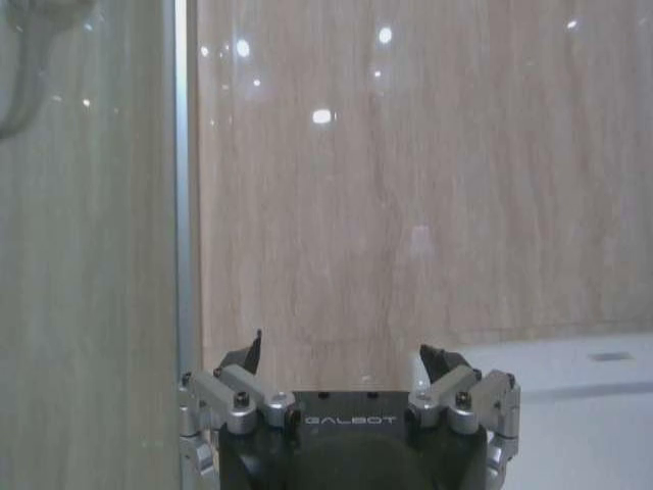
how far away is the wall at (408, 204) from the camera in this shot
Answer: Roughly 62.1 cm from the viewpoint.
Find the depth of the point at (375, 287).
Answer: 60.4 cm.
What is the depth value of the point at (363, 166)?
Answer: It's about 62.4 cm away.
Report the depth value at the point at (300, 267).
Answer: Around 60.0 cm.
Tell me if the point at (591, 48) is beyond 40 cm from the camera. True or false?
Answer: true
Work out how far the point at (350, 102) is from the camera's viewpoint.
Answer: The camera is 63.0 cm from the point at (350, 102).
